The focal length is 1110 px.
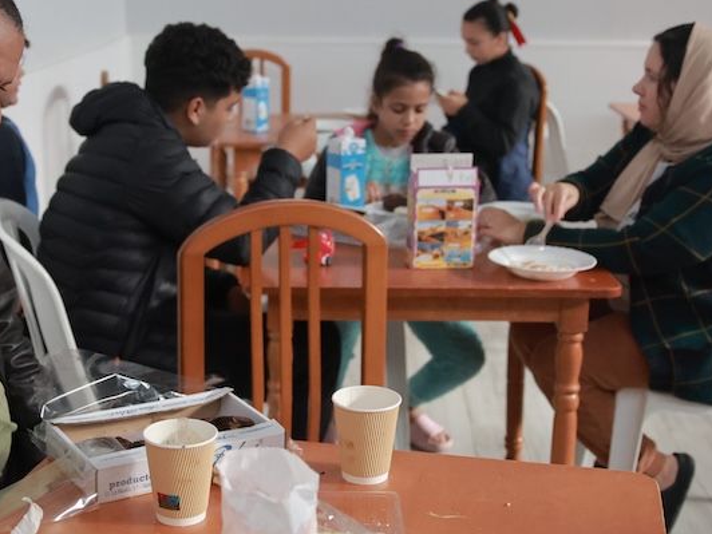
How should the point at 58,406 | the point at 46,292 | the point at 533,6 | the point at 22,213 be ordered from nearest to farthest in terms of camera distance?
the point at 58,406
the point at 46,292
the point at 22,213
the point at 533,6

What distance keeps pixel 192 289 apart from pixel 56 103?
2.64 m

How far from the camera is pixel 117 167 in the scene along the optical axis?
7.21 feet

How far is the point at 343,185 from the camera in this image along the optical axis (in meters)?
2.51

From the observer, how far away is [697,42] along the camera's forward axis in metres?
2.33

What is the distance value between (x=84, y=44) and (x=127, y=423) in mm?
3526

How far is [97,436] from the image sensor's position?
1228mm

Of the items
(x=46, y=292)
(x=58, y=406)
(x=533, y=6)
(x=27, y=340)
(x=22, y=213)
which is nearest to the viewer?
(x=58, y=406)

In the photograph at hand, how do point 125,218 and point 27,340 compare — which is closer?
point 27,340

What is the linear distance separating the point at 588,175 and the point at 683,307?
65 cm

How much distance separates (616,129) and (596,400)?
10.7ft

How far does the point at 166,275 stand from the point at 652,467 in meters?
1.15

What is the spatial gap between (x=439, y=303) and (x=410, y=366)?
63.2 inches

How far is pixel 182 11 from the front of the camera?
5383 millimetres

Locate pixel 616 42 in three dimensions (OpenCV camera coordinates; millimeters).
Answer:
(1229, -1065, 5362)

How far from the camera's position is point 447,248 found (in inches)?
88.3

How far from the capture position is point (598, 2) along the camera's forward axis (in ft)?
17.5

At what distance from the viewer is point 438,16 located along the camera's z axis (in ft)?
17.6

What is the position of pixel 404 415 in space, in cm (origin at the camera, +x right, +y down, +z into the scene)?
(11, 35, 266)

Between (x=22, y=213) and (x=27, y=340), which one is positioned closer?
(x=27, y=340)

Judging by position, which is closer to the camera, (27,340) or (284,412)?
(27,340)

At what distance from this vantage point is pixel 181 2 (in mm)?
5368

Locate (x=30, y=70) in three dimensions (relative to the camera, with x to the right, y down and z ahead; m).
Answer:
(-1.08, -0.65, 3.64)
